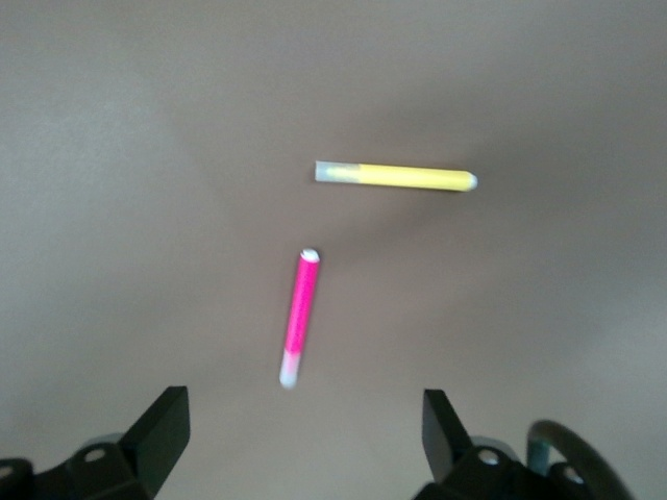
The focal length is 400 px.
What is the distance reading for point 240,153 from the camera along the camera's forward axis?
31.5 centimetres

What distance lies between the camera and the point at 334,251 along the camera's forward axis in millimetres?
349

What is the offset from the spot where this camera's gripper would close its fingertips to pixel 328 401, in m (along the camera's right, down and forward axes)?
(0.004, 0.089, 0.237)

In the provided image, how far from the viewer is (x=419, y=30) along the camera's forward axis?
298 millimetres

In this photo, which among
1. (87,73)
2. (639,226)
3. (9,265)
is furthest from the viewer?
(639,226)

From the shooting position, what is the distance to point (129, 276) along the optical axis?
33.8 cm

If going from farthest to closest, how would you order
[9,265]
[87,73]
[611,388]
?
[611,388], [9,265], [87,73]

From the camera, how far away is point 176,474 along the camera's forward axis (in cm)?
41.2

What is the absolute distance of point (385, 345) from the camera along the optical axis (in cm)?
38.5

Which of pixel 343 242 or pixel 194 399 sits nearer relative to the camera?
pixel 343 242

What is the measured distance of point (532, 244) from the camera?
1.198ft

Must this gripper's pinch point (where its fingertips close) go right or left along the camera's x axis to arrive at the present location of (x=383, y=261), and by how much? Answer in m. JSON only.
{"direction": "right", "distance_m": 0.052}

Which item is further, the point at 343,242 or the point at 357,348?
the point at 357,348

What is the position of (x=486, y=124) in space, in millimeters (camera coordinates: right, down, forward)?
(122, -103, 326)

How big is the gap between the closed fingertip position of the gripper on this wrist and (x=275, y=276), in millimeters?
196

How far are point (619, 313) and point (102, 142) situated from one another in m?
0.492

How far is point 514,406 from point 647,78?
1.080ft

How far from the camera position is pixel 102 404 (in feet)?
1.234

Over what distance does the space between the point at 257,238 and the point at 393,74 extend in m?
0.168

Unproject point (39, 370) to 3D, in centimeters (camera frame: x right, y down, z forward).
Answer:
(-26.7, 10.7, 35.8)

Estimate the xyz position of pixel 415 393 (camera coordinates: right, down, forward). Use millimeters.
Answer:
(80, 144, 407)

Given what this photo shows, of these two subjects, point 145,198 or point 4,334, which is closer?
point 145,198

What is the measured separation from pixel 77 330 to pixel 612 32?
0.504m

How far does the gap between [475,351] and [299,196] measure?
23.1 cm

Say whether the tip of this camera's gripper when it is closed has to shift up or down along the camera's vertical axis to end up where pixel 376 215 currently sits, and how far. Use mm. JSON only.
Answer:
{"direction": "up", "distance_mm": 91}

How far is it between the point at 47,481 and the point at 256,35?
0.286m

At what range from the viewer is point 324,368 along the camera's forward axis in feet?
1.270
